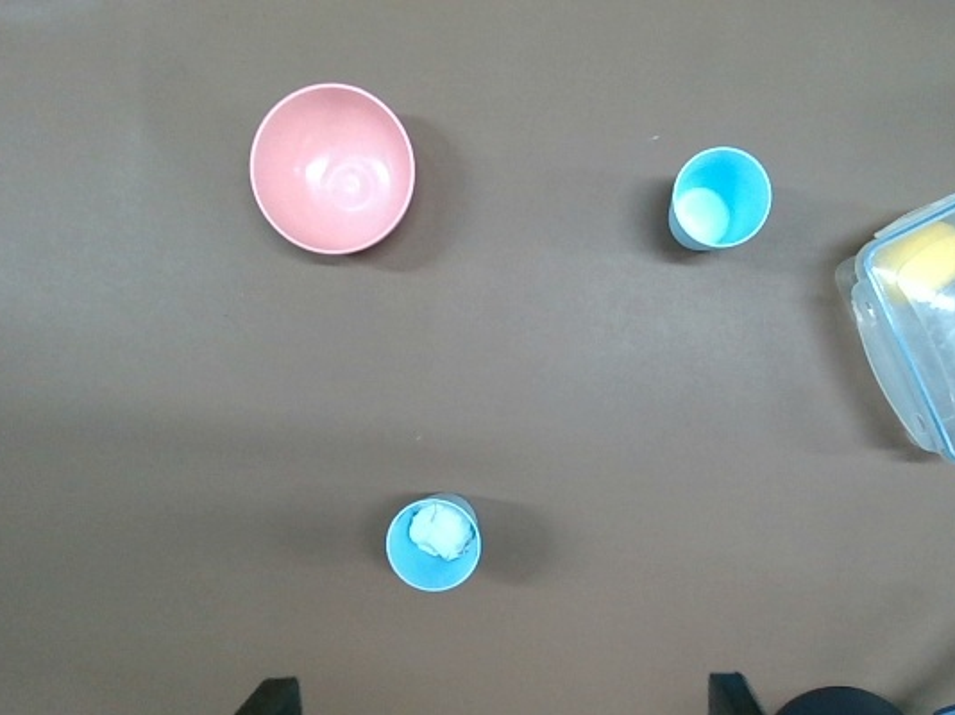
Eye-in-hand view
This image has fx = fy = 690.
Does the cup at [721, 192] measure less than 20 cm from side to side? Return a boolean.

true

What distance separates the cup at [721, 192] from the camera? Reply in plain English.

As far as I can tell, the cup at [721, 192] is 59.1 cm from the camera.

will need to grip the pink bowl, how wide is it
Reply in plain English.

The breadth of the pink bowl is about 13.1 cm.

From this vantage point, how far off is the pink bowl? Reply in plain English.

In this image, the depth of the pink bowl is roughly 58.7 cm.

